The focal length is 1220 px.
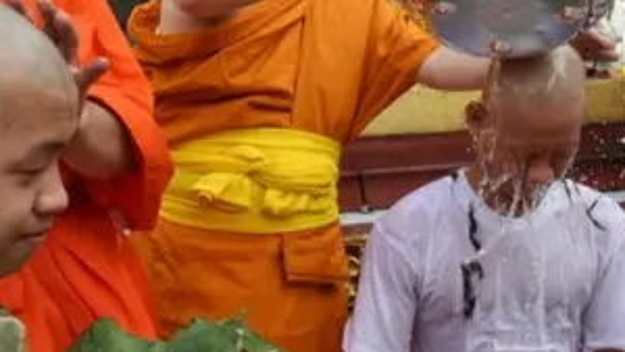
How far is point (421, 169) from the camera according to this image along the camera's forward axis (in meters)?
3.39

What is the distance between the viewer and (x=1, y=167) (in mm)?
1187

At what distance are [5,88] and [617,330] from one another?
1.47 meters

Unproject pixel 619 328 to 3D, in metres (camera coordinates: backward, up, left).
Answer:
(-2.30, -0.29, -0.59)

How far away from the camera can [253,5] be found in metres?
2.16

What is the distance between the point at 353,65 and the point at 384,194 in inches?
46.1

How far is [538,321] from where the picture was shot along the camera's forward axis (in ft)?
7.53

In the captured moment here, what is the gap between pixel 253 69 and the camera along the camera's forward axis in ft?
7.12

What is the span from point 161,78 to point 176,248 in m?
0.31

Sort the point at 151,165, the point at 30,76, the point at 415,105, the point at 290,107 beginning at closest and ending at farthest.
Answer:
1. the point at 30,76
2. the point at 151,165
3. the point at 290,107
4. the point at 415,105

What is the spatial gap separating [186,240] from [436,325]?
51 cm

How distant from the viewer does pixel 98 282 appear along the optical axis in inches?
70.0

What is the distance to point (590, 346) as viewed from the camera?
2.32 m

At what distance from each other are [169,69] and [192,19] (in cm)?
11

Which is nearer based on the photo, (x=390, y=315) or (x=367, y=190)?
(x=390, y=315)

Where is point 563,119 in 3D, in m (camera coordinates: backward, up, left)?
(-2.03, 0.09, -0.42)

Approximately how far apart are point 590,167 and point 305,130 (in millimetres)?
1498

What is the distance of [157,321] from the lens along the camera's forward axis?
81.9 inches

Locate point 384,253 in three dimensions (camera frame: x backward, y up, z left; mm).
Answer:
(-2298, -146, -136)

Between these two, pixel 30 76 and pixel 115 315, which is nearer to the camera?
pixel 30 76

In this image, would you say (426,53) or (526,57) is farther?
(426,53)

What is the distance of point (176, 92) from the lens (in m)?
2.19

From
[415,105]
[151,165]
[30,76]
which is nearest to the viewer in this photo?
[30,76]
